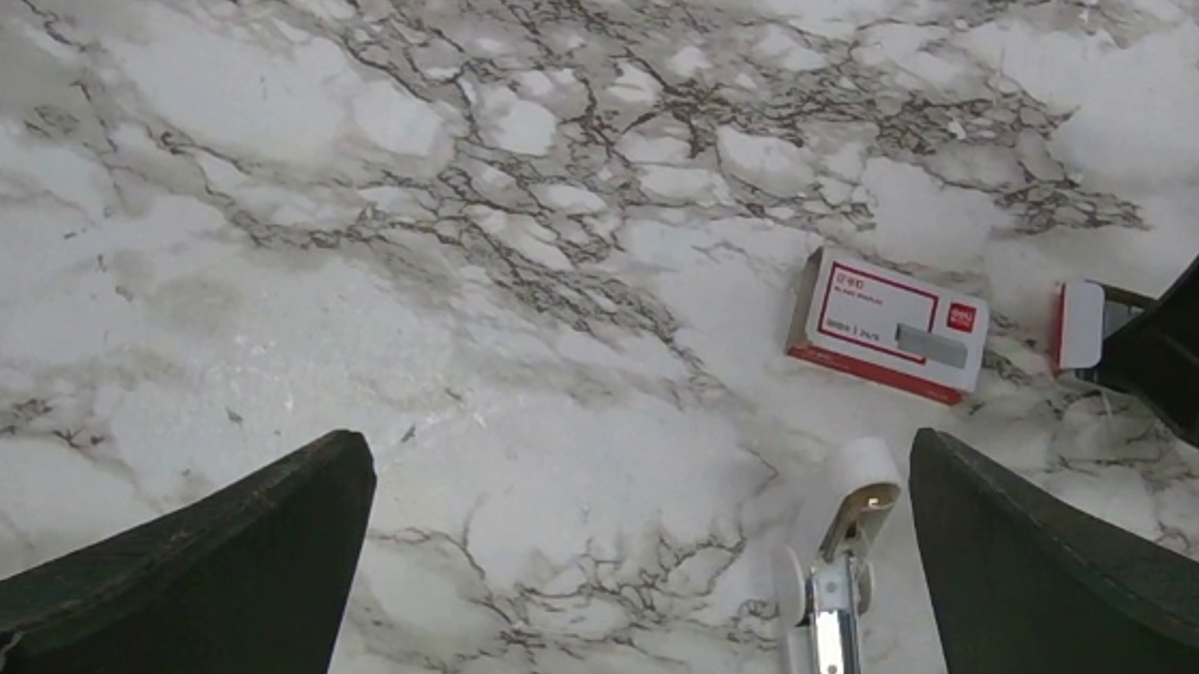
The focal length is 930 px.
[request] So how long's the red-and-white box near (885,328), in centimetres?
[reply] 7.1 cm.
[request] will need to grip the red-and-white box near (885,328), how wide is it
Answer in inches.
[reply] 1.5 in.
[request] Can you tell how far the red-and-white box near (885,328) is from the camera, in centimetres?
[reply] 33.3 cm.
